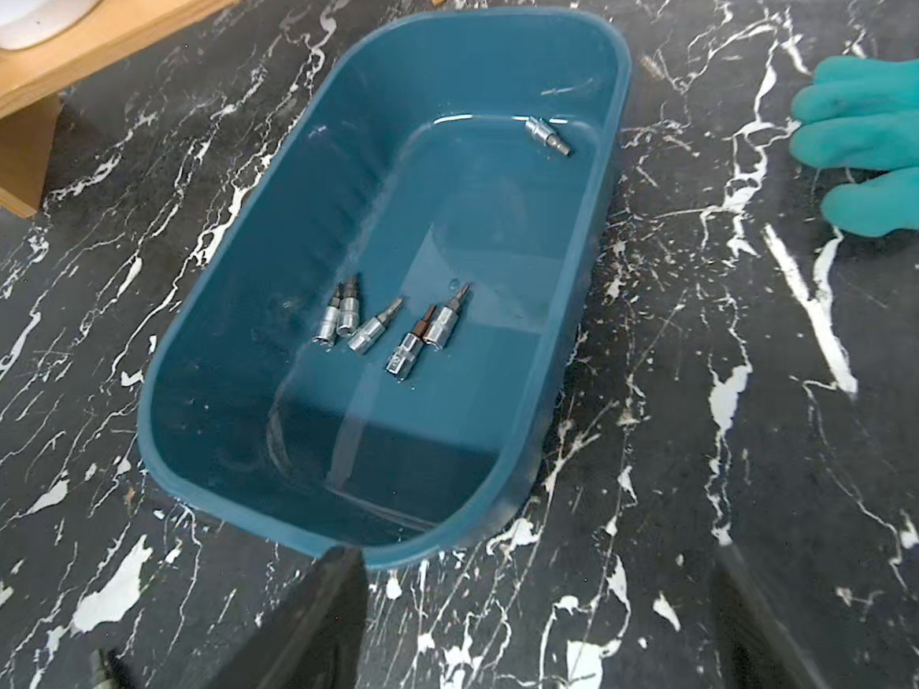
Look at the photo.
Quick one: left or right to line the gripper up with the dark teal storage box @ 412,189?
left
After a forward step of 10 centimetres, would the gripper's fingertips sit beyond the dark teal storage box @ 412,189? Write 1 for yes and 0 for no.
0
